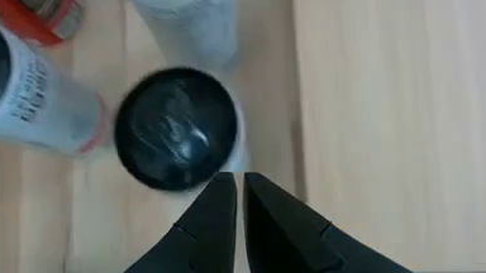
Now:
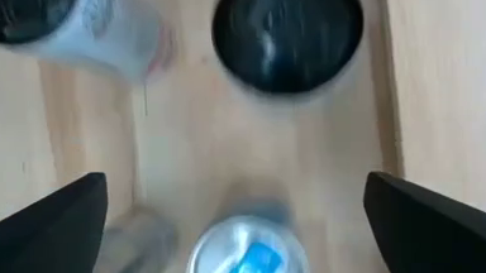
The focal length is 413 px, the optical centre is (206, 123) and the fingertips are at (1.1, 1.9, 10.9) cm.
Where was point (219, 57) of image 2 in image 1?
[118, 152]
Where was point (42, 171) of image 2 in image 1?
out of view
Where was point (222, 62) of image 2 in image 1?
[120, 159]
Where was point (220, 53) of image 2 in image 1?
[119, 150]
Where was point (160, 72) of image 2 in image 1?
[101, 148]
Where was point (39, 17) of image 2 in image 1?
out of view
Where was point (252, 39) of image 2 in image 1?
[146, 139]
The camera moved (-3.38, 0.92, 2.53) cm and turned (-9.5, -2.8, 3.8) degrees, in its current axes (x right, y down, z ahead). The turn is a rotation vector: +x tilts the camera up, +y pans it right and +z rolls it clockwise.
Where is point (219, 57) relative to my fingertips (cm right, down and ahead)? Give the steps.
Match in image 1: (118, 152)
Lens distortion: small
Corrected for the turn = (118, 152) rotated by (9.5, 2.8, -3.8) degrees = (139, 89)
Parallax in x = 139 - 219 = -80 px
Pixels from centre = 139 - 206 = -67 px
Depth = (focal length * move right - pixels from centre * move ahead) / parallax = (413 * (-3.38) - (-67) * 2.53) / (-80) = (-1395.94 - (-169.51)) / (-80) = -1226.43 / (-80) = 15.3 cm
Right of the camera = (x - centre x) * depth / focal length = (219 - 206) * 15.3 / 413 = 0.5 cm
Down from the camera = (y - centre y) * depth / focal length = (57 - 123) * 15.3 / 413 = -2.4 cm
From the fingertips = (right, down, depth) - fingertips = (0.5, -2.4, 15.3) - (1.1, 1.9, 10.9) = (-0.6, -4.3, 4.4) cm
Would the fingertips close on that exact spot? no
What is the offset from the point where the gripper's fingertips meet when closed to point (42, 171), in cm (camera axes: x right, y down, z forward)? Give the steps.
Match in image 1: out of view, so can't triangulate
Depth ≈ 33.1 cm
Right of the camera = (x - centre x) * depth / focal length = (42 - 206) * 33.1 / 413 = -13.1 cm
Down from the camera = (y - centre y) * depth / focal length = (171 - 123) * 33.1 / 413 = 3.8 cm
From the fingertips = (right, down, depth) - fingertips = (-13.1, 3.8, 33.1) - (1.1, 1.9, 10.9) = (-14.2, 1.9, 22.2) cm
Would the fingertips close on that exact spot? no
